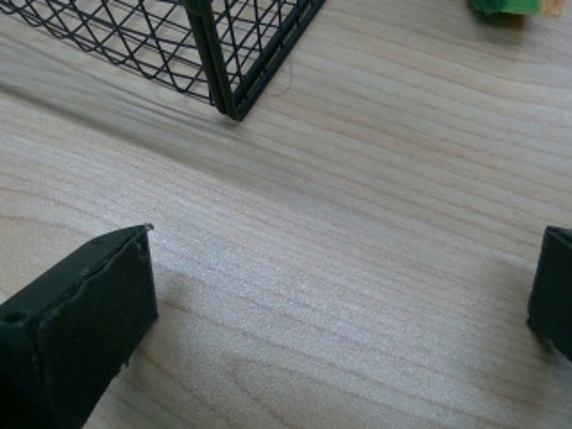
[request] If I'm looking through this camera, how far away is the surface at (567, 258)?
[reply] 7.0cm
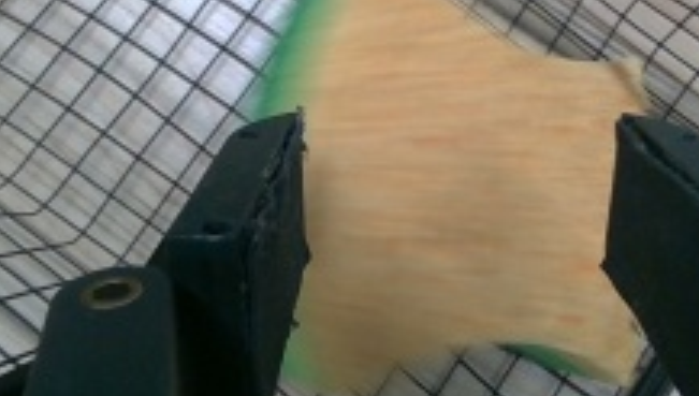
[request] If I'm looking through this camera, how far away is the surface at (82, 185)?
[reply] 20.2cm
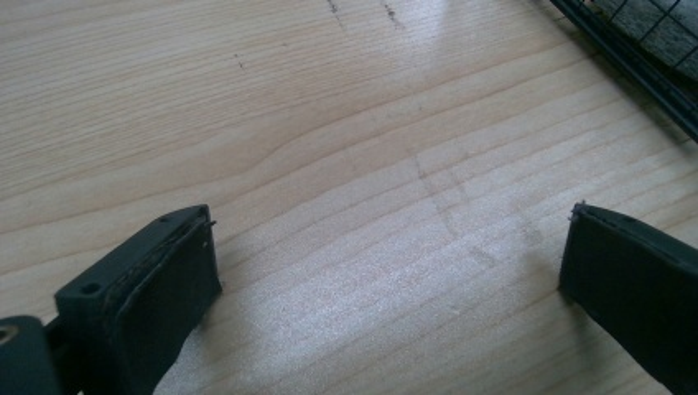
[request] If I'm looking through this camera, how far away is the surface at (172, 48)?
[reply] 14.1cm
